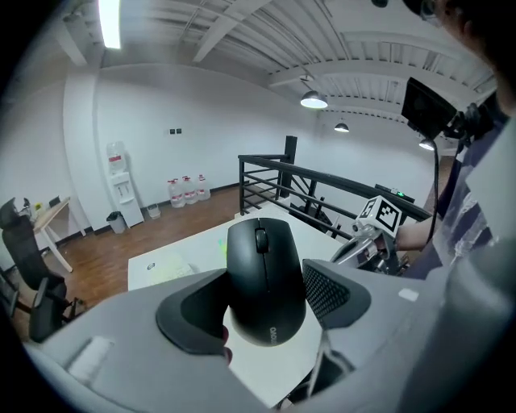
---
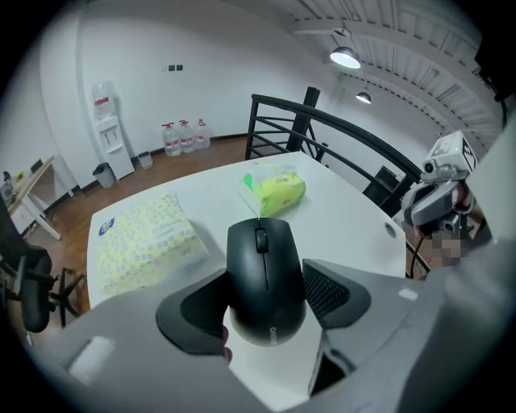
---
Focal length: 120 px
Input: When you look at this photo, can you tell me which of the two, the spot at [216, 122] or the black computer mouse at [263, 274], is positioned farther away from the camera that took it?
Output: spot at [216, 122]
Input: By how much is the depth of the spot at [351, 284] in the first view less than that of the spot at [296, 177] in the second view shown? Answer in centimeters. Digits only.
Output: 23.3
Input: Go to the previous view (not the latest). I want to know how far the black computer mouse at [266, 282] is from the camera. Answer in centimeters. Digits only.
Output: 8.8
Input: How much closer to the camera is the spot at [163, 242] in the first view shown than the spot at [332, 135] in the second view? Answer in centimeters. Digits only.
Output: 193.0
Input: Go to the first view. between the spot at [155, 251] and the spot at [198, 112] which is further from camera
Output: spot at [198, 112]
